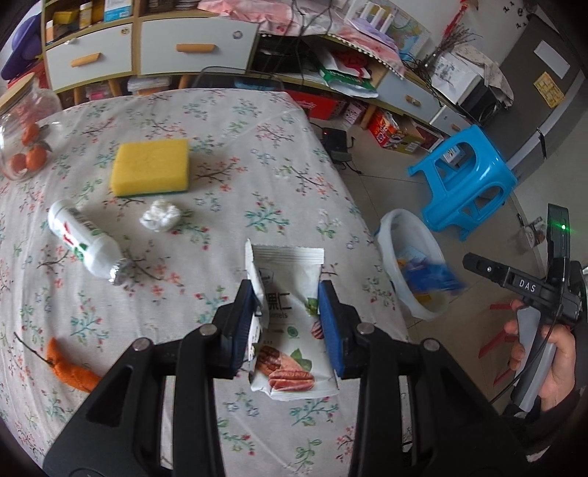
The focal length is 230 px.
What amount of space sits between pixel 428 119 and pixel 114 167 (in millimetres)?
1386

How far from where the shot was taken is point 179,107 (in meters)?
0.284

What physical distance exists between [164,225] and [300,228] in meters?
0.141

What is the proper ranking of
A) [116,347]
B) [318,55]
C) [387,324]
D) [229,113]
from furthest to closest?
[318,55] → [229,113] → [387,324] → [116,347]

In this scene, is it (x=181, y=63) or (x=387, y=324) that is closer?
(x=387, y=324)

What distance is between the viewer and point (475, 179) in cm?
64.6

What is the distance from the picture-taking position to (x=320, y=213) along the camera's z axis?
0.871ft

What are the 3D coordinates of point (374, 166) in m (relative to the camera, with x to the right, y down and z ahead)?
(0.396, -0.286, 0.922)

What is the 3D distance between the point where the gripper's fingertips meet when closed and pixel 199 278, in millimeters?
97

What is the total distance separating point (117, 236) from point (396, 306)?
1.040 ft

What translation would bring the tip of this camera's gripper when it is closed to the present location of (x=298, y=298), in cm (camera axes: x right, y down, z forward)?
(0.7, 0.1, -1.3)

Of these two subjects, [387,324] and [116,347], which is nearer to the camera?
[116,347]

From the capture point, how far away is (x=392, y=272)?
0.841ft

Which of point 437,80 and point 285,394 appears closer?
point 285,394

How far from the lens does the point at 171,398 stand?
5.03 inches

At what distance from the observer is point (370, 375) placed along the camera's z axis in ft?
0.174

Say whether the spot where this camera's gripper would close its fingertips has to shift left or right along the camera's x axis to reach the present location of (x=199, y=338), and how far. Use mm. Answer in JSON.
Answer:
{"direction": "left", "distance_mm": 30}

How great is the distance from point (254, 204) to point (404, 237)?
29.9cm

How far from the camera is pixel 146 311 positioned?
15.9 centimetres

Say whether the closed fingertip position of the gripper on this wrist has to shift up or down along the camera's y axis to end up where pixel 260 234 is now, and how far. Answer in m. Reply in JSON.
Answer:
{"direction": "up", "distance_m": 0.031}

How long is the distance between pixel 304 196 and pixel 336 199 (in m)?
0.045

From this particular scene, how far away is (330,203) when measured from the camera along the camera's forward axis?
0.913 ft

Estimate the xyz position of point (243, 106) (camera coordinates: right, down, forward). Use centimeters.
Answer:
(-6.8, -20.0, 32.2)

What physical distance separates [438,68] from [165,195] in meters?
1.509

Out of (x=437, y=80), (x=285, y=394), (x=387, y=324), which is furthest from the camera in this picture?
(x=437, y=80)

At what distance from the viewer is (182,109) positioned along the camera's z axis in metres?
0.283

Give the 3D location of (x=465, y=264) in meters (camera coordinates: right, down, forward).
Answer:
(0.196, 0.037, 0.187)
